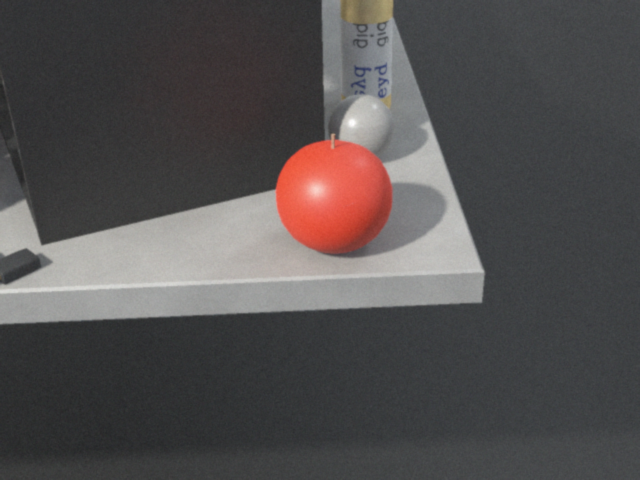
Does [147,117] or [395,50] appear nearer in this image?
[147,117]

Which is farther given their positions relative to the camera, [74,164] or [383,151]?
[383,151]

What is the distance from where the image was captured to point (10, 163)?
0.77 metres

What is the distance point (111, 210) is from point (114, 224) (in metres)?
0.01

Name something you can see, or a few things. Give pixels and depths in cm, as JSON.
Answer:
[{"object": "ball", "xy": [363, 123], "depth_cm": 71.7}]

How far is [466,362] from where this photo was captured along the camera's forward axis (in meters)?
1.48

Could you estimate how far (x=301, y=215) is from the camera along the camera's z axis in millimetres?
594

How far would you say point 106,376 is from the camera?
4.838 ft

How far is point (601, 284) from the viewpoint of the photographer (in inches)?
65.56

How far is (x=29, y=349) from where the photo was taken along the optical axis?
1.54 metres

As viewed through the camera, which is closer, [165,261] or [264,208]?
[165,261]

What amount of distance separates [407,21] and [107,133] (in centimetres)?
250.3

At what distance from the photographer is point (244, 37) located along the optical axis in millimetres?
641

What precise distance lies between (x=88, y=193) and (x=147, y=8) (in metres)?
0.14

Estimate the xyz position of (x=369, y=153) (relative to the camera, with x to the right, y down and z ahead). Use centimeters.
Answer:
(3.5, -6.0, 61.2)

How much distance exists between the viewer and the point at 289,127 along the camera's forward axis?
0.69 metres

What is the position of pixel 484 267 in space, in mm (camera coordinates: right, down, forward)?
(324, 54, 1723)

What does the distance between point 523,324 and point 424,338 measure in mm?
184
